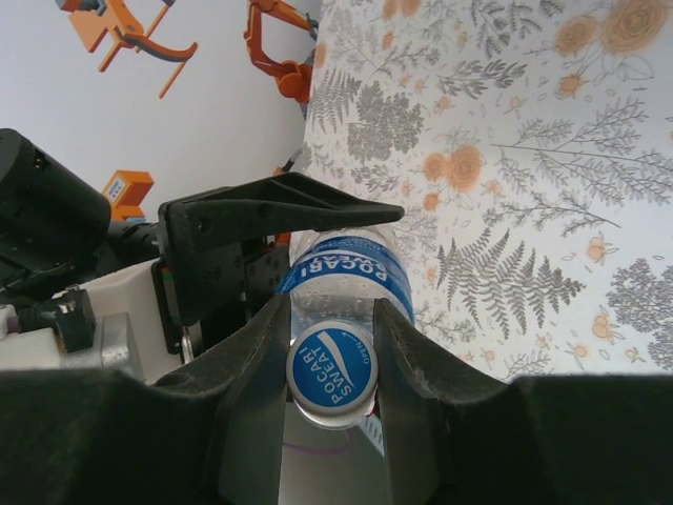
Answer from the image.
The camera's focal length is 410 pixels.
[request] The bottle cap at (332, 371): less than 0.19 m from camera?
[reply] yes
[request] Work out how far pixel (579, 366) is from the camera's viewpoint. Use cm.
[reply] roughly 32.7 cm
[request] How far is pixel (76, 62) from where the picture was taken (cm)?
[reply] roughly 57.1 cm
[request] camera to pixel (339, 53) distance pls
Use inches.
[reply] roughly 24.2 in
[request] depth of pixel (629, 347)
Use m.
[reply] roughly 0.296 m
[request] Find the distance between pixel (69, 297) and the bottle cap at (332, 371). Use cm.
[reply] roughly 10.2 cm
